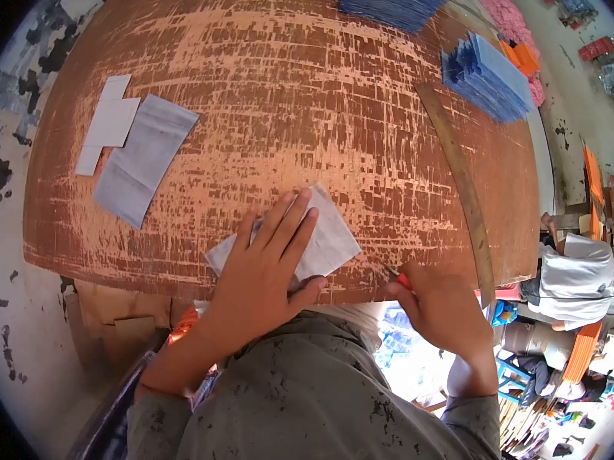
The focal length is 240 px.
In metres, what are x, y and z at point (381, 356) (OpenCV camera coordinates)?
(0.440, 0.766, 1.222)

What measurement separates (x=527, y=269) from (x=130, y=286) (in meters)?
0.779

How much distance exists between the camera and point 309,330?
390 mm

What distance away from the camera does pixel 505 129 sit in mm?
355

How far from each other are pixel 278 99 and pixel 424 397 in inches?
77.08

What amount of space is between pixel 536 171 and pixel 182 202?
0.782m

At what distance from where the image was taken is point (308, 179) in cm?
29.1

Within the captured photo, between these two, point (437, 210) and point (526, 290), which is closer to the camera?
point (437, 210)

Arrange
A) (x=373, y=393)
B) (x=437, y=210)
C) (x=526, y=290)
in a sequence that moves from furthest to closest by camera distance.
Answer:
1. (x=526, y=290)
2. (x=437, y=210)
3. (x=373, y=393)

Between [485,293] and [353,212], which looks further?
[485,293]

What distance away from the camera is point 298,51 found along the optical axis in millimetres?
285

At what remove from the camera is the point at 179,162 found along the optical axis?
0.855 ft

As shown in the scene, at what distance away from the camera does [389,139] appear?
30.9 centimetres

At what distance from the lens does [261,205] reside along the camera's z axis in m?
0.281

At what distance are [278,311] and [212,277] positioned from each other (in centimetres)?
9.3

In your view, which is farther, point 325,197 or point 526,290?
point 526,290

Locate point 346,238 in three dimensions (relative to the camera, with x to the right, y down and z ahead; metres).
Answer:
(0.049, 0.010, 0.298)

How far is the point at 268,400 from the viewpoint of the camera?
24.2 centimetres

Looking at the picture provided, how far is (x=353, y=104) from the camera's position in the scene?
0.300 metres

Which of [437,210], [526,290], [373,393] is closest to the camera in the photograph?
[373,393]

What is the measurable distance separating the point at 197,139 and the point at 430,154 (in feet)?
1.114

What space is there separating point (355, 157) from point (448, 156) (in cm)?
17.3

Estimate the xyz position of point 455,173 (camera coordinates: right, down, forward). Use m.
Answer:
(0.245, -0.094, 0.328)
